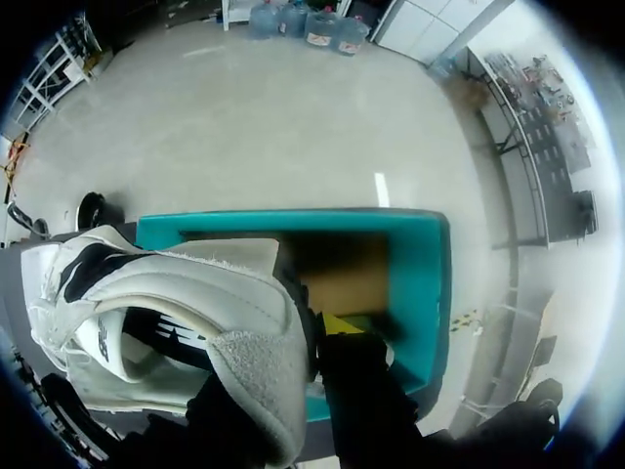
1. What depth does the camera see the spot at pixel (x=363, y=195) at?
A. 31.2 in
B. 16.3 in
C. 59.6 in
B
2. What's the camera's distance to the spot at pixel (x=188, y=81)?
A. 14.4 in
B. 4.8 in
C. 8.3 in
A
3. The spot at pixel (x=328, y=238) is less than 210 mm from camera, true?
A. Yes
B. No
B
